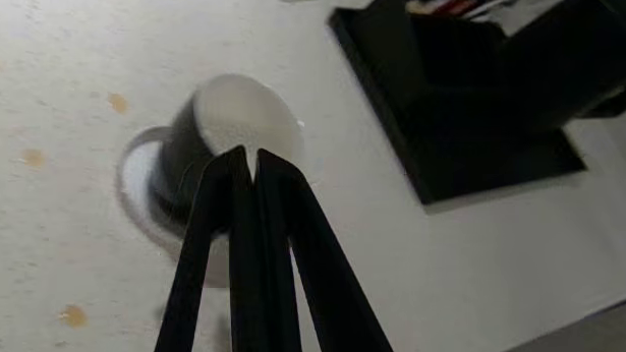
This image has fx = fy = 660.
From the surface at x=448, y=240, how far is the surface at x=310, y=79 in m? -> roughly 0.214 metres
What's the range from the camera to the surface at x=448, y=240 in m? -> roughly 0.701 metres
For this image, determine the depth of the surface at x=310, y=79. Report lengths in m. -> roughly 0.685 metres
Estimate the real-world distance between the surface at x=160, y=224 and the surface at x=34, y=48. Report lengths in m. -> roughly 0.168 metres
Estimate how far from the lens the surface at x=160, y=224 is. Report lengths in m. -> roughly 0.483 metres
